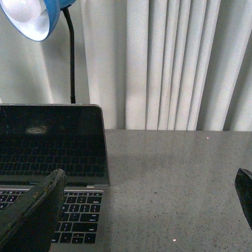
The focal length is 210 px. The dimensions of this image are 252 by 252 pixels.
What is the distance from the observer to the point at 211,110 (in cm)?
61.3

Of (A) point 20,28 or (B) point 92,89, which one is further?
(B) point 92,89

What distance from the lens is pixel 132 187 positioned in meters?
0.432

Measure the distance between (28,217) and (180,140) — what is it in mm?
543

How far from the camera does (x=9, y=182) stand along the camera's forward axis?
1.408ft

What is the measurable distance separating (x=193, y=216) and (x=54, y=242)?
237mm

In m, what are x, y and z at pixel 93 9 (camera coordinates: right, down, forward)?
(-0.071, -0.257, 0.460)

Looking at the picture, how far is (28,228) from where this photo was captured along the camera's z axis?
0.071 metres

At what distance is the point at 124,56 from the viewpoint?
547mm

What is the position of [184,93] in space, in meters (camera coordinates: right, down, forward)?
(0.158, -0.088, 0.560)

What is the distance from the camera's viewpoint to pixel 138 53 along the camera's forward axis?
1.648 feet

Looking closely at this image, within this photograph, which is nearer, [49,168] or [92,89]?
[49,168]

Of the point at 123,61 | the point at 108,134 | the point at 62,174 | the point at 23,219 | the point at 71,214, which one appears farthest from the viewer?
the point at 108,134

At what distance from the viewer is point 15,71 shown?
0.577 meters

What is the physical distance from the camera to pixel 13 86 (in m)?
0.591

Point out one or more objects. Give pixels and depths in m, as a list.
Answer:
- blue lamp [29, 15]: 0.354 m

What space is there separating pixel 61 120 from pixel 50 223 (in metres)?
0.233

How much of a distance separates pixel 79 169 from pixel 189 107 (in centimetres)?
35.3
